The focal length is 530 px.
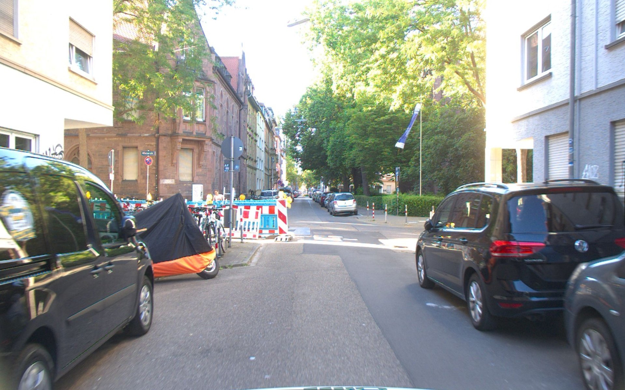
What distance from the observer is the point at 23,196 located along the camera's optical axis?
311 cm

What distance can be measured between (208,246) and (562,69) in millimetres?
8728

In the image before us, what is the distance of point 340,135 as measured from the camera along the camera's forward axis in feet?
161

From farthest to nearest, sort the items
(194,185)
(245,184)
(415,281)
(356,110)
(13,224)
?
(245,184) > (356,110) > (194,185) > (415,281) > (13,224)

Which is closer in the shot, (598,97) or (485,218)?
(485,218)

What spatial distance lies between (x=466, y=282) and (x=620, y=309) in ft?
9.28

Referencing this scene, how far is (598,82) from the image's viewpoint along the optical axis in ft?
34.2

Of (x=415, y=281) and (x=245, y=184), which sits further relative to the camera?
(x=245, y=184)

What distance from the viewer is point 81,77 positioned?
14600 mm

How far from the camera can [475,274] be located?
6.39 metres

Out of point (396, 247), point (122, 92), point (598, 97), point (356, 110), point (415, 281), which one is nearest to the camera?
point (415, 281)

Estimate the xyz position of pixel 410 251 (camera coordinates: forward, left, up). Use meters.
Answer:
(14.51, -2.56, -1.57)

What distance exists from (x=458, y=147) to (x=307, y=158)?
42.6 m

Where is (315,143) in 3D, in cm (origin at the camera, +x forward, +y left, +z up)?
(6455, 20, 561)

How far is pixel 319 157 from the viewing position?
64085mm

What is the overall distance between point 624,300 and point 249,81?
51.5m

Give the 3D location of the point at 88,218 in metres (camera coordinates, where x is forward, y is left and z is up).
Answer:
(4.01, 1.75, -0.20)

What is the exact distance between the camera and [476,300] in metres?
6.27

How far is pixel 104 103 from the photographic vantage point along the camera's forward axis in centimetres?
1605

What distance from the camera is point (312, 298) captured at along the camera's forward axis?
7.68 m

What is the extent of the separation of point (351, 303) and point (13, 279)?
16.6 feet

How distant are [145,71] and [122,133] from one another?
9.38 m

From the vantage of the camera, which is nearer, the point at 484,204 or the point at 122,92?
the point at 484,204
